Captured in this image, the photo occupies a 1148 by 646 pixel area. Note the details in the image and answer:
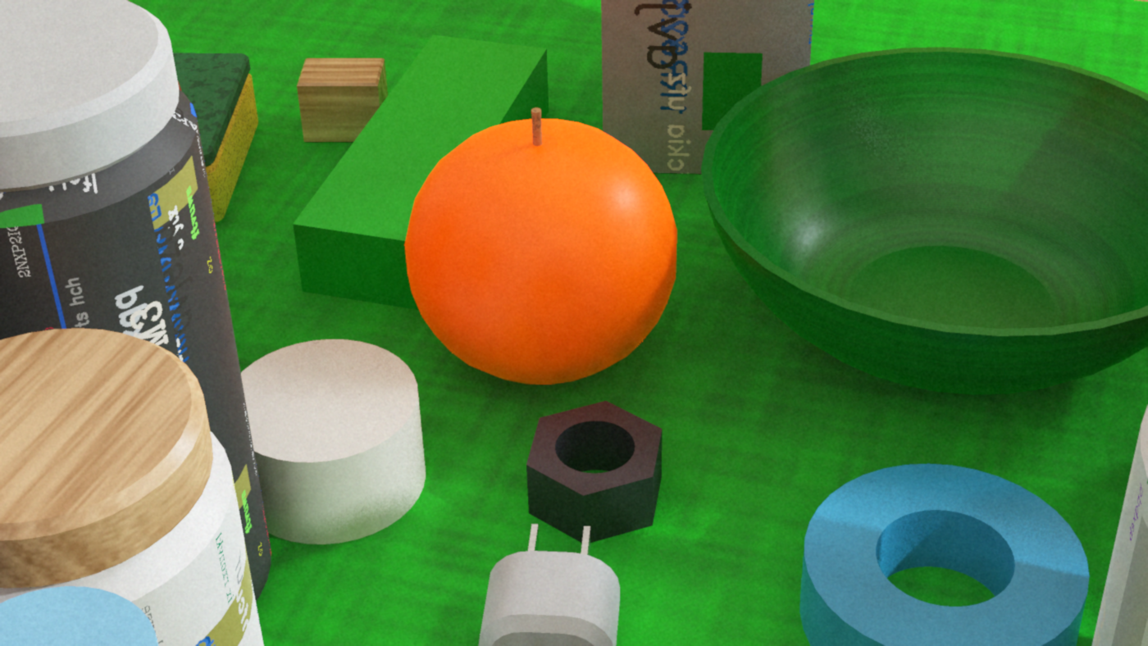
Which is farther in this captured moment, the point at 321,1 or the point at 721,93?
the point at 321,1

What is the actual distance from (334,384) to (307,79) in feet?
0.562

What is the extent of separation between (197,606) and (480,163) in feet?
0.589

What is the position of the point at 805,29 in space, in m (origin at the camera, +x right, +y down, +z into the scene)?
(0.072, -0.091, 0.550)

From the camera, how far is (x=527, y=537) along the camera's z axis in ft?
1.477

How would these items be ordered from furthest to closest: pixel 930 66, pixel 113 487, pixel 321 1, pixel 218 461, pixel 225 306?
pixel 321 1 > pixel 930 66 > pixel 225 306 > pixel 218 461 > pixel 113 487

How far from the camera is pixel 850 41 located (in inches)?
25.84

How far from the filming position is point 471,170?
0.467 m

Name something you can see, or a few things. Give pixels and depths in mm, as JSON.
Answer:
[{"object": "block", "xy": [339, 97], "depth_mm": 595}, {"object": "cap", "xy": [334, 439], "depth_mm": 439}]

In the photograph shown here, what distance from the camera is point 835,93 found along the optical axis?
0.547 meters

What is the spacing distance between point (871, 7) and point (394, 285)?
0.250 meters

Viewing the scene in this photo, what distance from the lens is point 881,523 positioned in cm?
42.4

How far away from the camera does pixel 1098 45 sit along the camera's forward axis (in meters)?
0.650

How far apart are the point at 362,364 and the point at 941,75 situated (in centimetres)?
21.0

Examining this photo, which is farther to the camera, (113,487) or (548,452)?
(548,452)

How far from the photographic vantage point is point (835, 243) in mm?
540

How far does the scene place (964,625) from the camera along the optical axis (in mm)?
397

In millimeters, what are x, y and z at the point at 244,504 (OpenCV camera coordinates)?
(-76, 42, 410)
